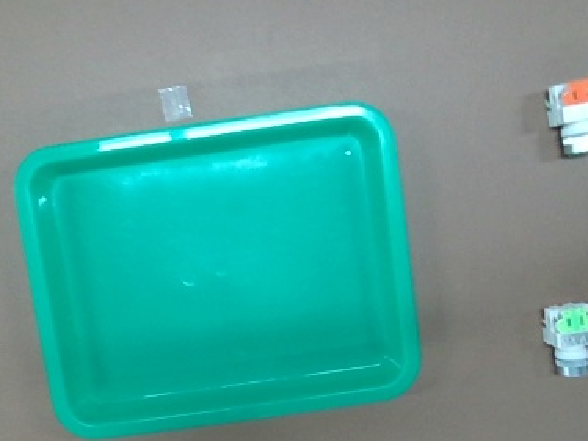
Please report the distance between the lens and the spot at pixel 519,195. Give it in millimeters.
575mm
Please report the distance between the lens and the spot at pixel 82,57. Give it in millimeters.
542mm
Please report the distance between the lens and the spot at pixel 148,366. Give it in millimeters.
558mm
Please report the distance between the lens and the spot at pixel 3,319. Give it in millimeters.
550mm
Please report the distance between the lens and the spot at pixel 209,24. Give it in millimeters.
548mm
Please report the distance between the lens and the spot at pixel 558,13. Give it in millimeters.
568mm
